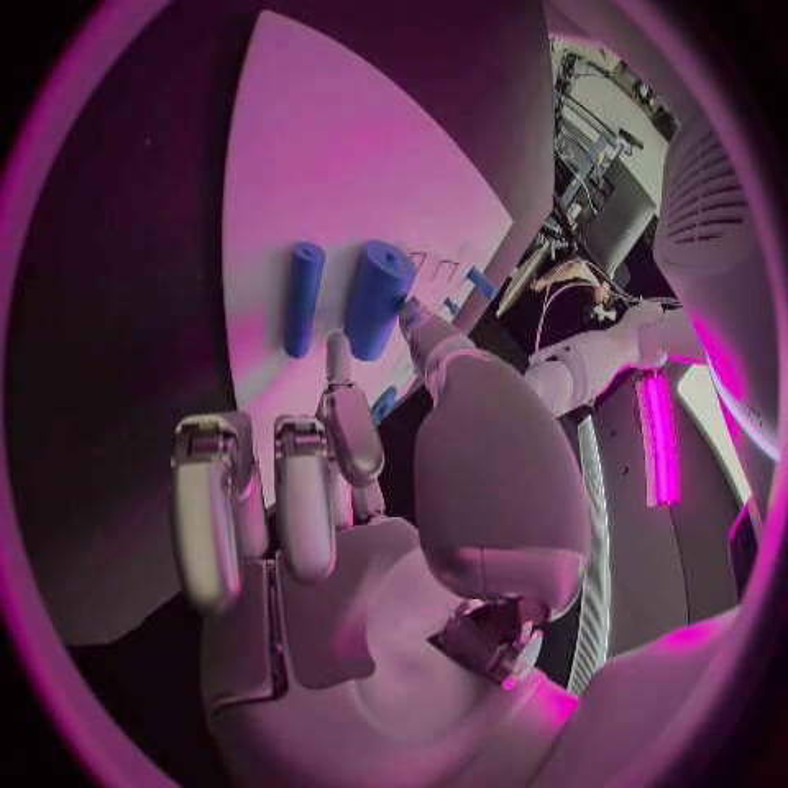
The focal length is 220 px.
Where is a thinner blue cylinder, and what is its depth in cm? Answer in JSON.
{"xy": [302, 296], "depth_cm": 9.2}
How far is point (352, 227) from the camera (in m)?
0.104
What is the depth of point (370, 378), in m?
0.273
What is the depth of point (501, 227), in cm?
25.5
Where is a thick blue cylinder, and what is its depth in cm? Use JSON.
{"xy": [380, 296], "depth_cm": 12.1}
